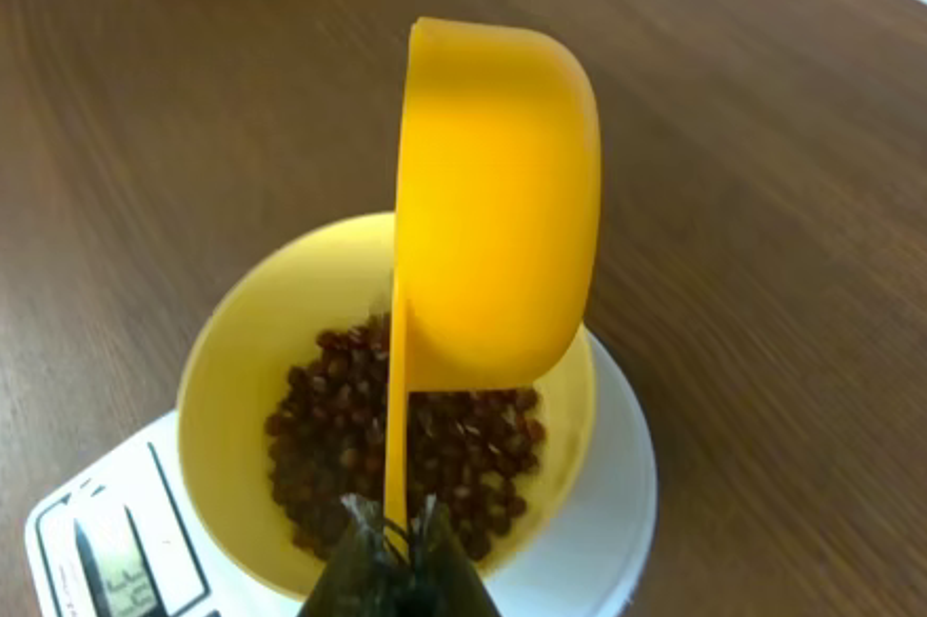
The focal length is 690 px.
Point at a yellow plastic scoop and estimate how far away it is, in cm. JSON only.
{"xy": [502, 152], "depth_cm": 10.1}
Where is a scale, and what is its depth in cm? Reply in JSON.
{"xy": [150, 605], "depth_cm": 23.6}
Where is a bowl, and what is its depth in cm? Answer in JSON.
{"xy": [310, 291], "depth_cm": 23.5}
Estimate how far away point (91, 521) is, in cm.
25.9
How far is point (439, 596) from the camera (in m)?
0.067
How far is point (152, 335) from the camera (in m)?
0.323
